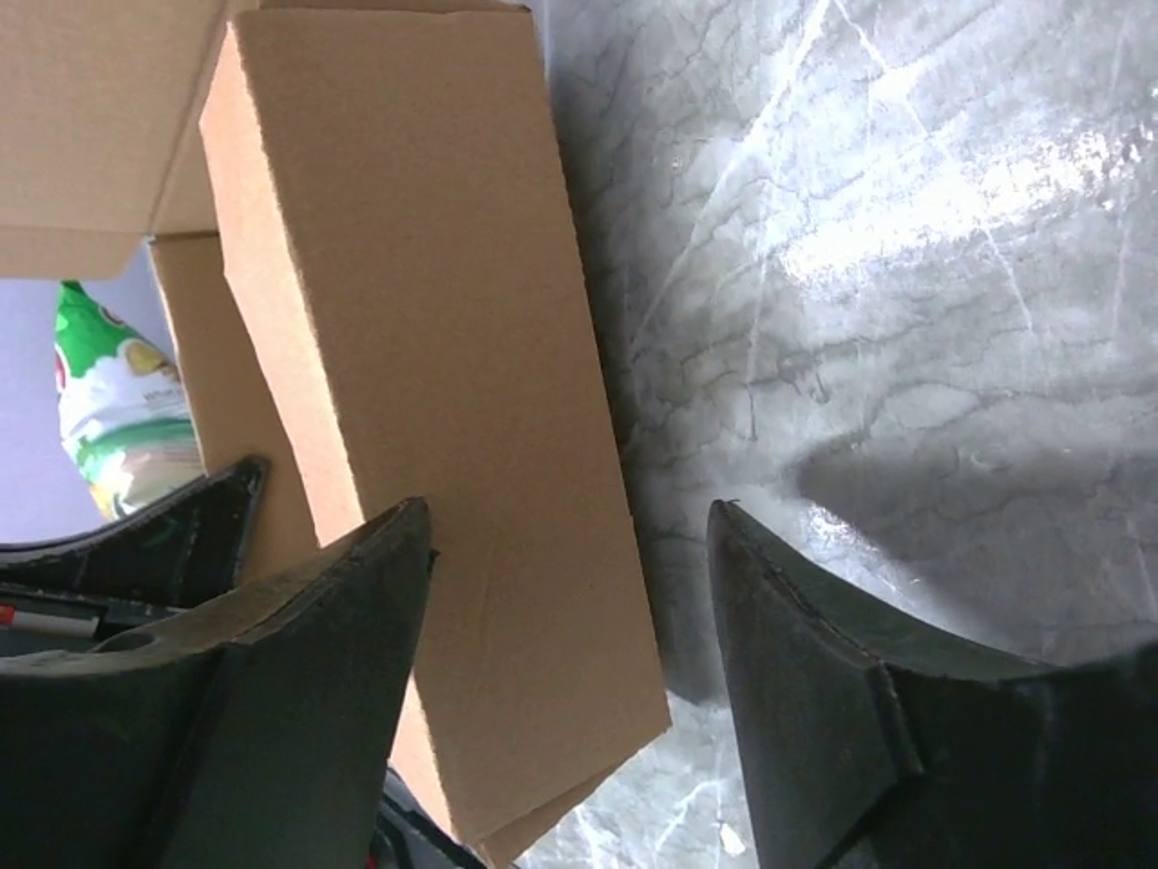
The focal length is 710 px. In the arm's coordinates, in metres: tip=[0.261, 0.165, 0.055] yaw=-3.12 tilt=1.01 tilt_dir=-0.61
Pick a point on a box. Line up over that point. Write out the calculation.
Box: pixel (391, 344)
Spot straight below the gripper: (709, 470)
Offset right in the picture: about -0.023 m
Offset up in the picture: about 0.038 m
Picture right, in the arm's axes = (cos(yaw), sin(yaw)) = (cos(-3.12), sin(-3.12)) = (-1.000, -0.022)
Picture up, in the arm's axes = (-sin(yaw), cos(yaw)) = (0.022, -1.000)
Move = offset right * picture right + offset up * picture up = -0.023 * (-1.000, -0.022) + 0.038 * (0.022, -1.000) = (0.024, -0.037) m
Target = tip + move = (0.261, 0.165) + (0.024, -0.037) = (0.285, 0.128) m
Length of the move = sqrt(0.024^2 + (-0.037)^2) = 0.044 m
Lined up to begin with (within 0.02 m)? 0.044 >= 0.02, so no
